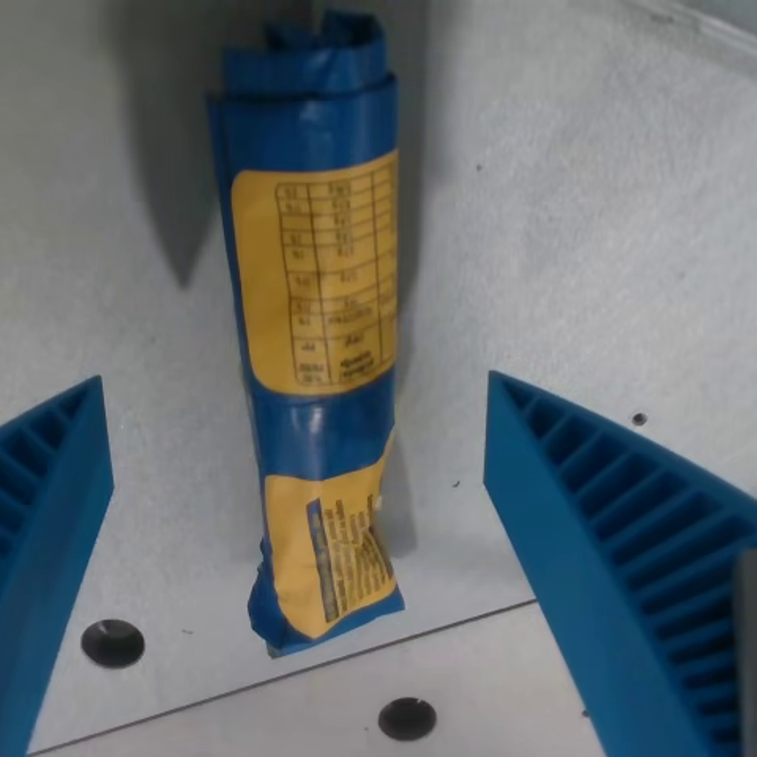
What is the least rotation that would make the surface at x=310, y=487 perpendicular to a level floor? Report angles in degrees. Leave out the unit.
82
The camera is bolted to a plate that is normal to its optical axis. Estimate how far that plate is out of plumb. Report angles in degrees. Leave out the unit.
62
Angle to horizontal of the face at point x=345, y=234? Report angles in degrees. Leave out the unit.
15
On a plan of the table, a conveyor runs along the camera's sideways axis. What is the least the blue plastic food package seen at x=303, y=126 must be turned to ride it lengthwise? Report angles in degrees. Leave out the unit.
88
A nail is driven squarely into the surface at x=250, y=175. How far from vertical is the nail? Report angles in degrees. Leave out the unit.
38
